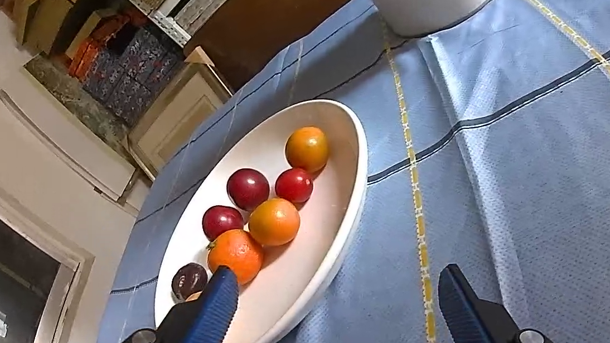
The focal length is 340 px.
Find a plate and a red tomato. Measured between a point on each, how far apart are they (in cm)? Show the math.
Plate: at (295, 275), depth ≈ 23.5 cm
Red tomato: at (292, 185), depth ≈ 26.5 cm
Offset in the image plane ≈ 6.4 cm
Depth offset = 26.5 - 23.5 = 3.0 cm
Distance = sqrt(offset in the image plane^2 + depth offset^2) = sqrt(6.4^2 + 3.0^2) = 7.1 cm
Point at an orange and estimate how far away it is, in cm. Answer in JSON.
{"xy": [233, 250], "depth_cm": 24.3}
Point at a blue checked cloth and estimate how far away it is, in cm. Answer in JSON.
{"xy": [595, 130], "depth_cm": 15.1}
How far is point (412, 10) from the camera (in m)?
0.309
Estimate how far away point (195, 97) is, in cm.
121.9
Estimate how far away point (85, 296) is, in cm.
105.2
